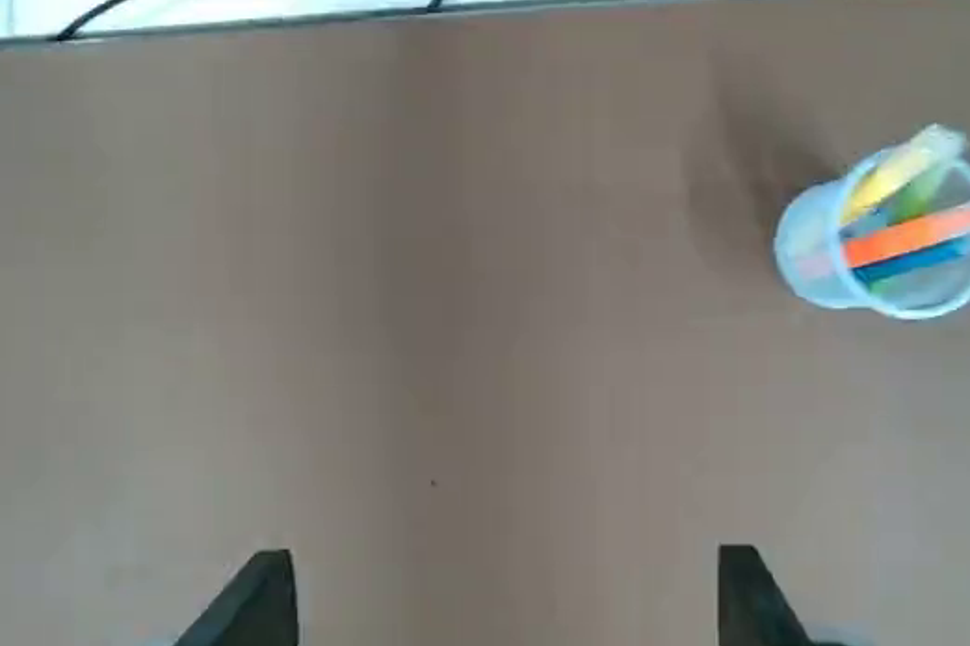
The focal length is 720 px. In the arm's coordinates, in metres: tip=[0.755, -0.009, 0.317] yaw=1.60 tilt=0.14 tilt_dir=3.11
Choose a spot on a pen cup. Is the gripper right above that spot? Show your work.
Pen cup: pixel (807, 245)
Spot straight below the gripper: (537, 395)
Gap right in the picture ≈ 0.158 m
Gap up in the picture ≈ 0.090 m
Picture right, in the arm's axes = (cos(yaw), sin(yaw)) = (cos(1.60), sin(1.60)) = (-0.029, 1.000)
Picture up, in the arm's axes = (-sin(yaw), cos(yaw)) = (-1.000, -0.029)
Move = gap right × picture right + gap up × picture up = 0.158 × (-0.029, 1.000) + 0.090 × (-1.000, -0.029) = (-0.095, 0.155) m
Goal = tip + move = (0.755, -0.009) + (-0.095, 0.155) = (0.660, 0.146) m
Distance to move = √((-0.095)² + 0.155²) = 0.182 m
Lined up (within 0.02 m)? 0.182 ≥ 0.02, so no
